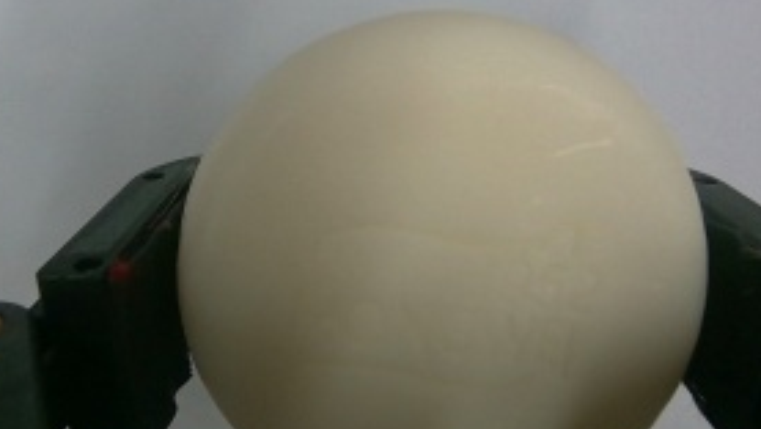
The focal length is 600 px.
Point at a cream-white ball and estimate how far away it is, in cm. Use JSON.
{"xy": [443, 243], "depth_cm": 6.7}
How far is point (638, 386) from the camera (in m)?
0.07
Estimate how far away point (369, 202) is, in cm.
6.7
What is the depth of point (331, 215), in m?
0.07
